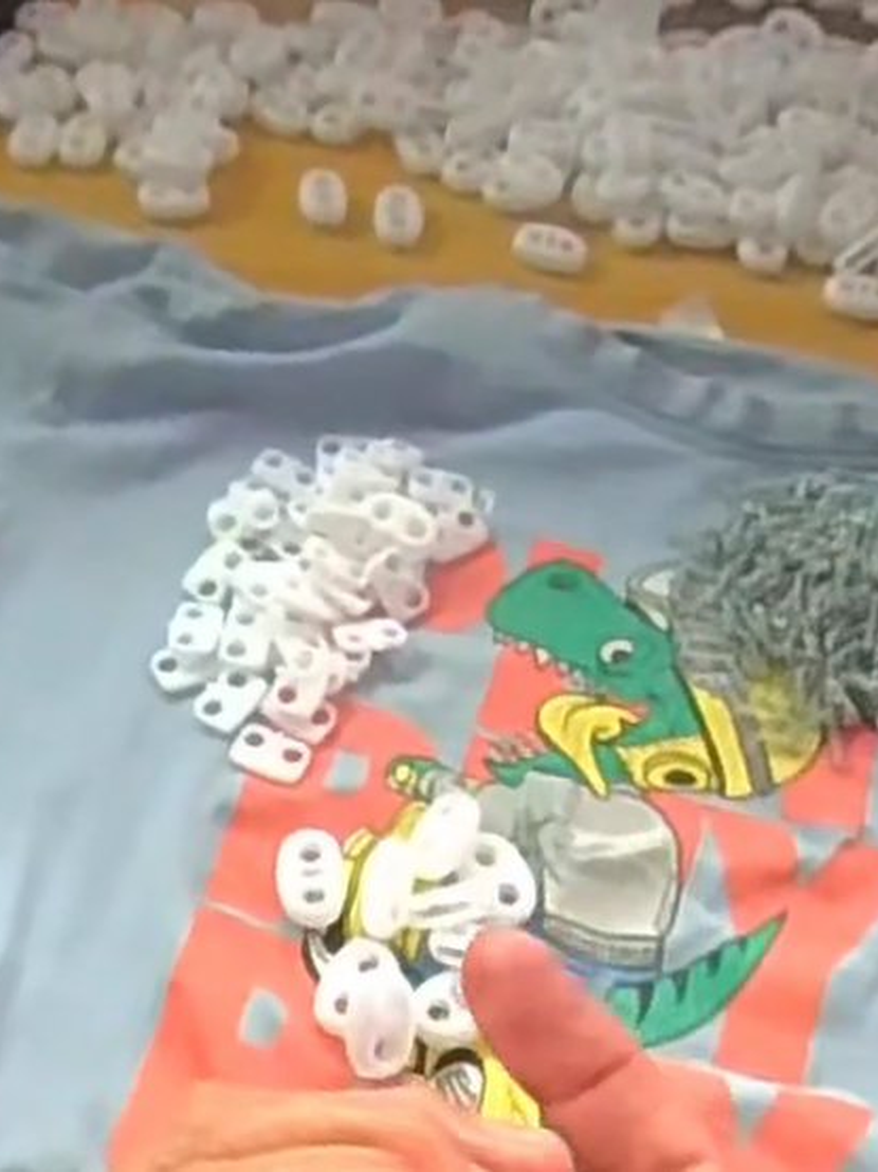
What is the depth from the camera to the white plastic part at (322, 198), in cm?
49.2
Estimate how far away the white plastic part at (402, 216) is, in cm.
48.5
